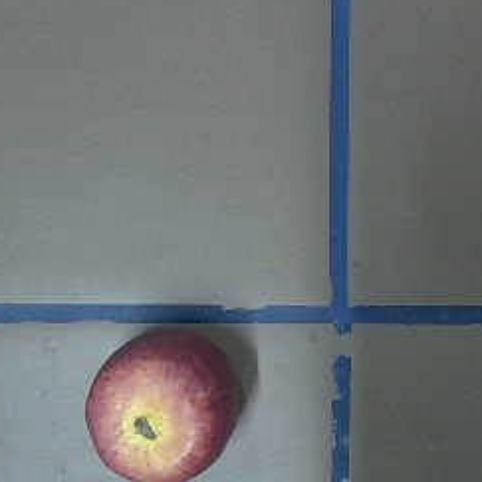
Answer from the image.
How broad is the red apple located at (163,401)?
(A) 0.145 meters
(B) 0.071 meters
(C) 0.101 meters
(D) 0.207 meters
B
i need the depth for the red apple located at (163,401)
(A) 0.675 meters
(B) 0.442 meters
B
